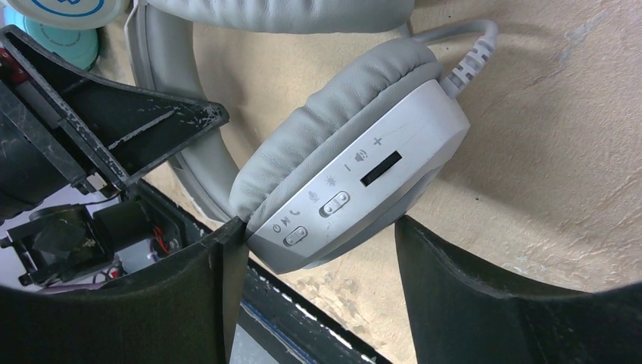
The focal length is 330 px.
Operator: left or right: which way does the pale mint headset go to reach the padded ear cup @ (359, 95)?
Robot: right
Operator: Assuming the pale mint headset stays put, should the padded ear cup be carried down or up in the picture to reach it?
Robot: down
